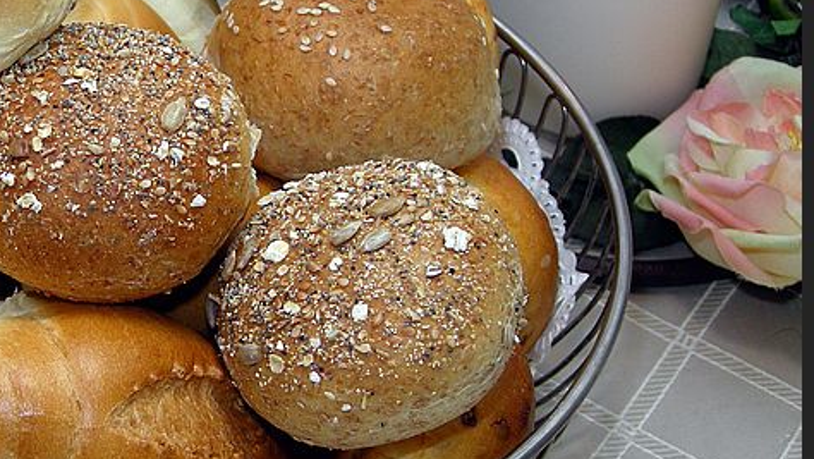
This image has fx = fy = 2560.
<question>Identify whichever of the crusty white roll at pixel column 93, row 425 and the pink artificial rose at pixel column 734, row 171 lies farther from the camera. Use a full sentence.</question>
<answer>In terms of distance to the camera, between the crusty white roll at pixel column 93, row 425 and the pink artificial rose at pixel column 734, row 171 the larger belongs to the pink artificial rose.</answer>
<question>So how far away from us is the point at column 153, row 339 in this picture in inches? Use a full sentence.</question>
<answer>The photo places the point at column 153, row 339 at a depth of 27.0 inches.</answer>
<question>Based on this photo, what's the distance between the pink artificial rose at pixel column 734, row 171 and the crusty white roll at pixel column 93, row 425 in inches? Use a full sentence.</question>
<answer>The pink artificial rose at pixel column 734, row 171 and the crusty white roll at pixel column 93, row 425 are 9.2 inches apart.</answer>
<question>Find the distance between the point at column 390, row 179 and the camera. Answer in inches. Use a full sentence.</question>
<answer>Seen from the camera, the point at column 390, row 179 lies at a depth of 27.0 inches.</answer>
<question>What's the depth to the point at column 464, row 325 in inches? Use a full sentence.</question>
<answer>The z-distance from the camera to the point at column 464, row 325 is 25.9 inches.</answer>
<question>What is the distance between the camera and the point at column 196, row 138 in inches? Use a full sentence.</question>
<answer>The distance from the camera to the point at column 196, row 138 comes out to 26.8 inches.</answer>
